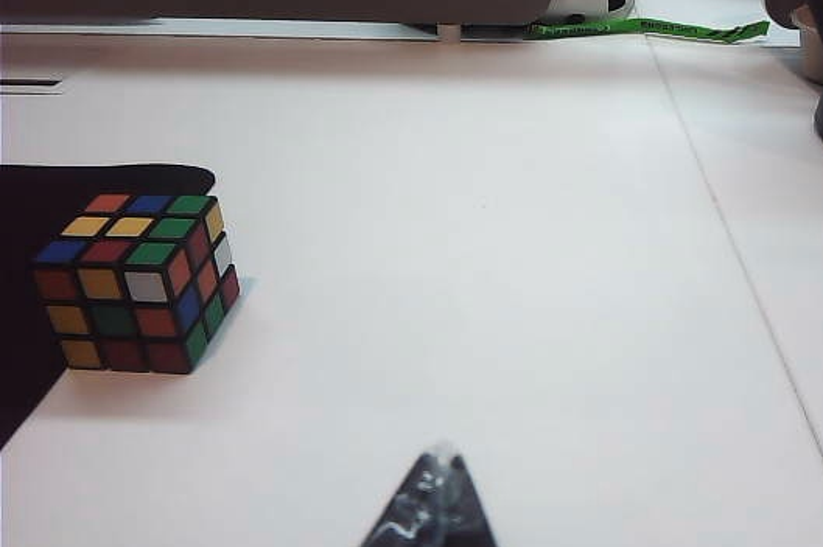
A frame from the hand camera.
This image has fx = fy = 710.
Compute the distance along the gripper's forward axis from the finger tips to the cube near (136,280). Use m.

The cube near (136,280) is 0.158 m ahead.

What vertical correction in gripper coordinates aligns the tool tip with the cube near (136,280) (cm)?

You'd move 10.2 cm down.

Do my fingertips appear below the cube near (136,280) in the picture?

Yes.

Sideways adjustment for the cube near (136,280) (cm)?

14.4 cm to the left or so.

